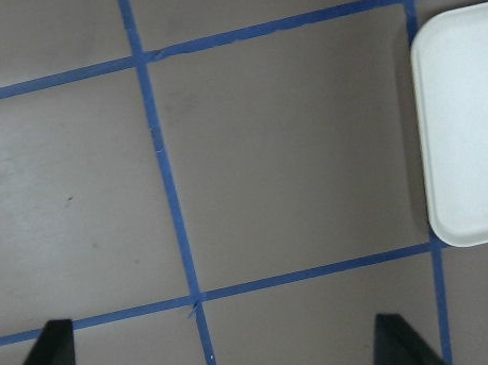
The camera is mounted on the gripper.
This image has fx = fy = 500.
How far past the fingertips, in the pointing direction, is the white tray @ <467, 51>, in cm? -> 29.0 cm
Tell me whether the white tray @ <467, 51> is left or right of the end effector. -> right
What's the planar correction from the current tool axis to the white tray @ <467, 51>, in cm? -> 23.6 cm right, 11.3 cm up
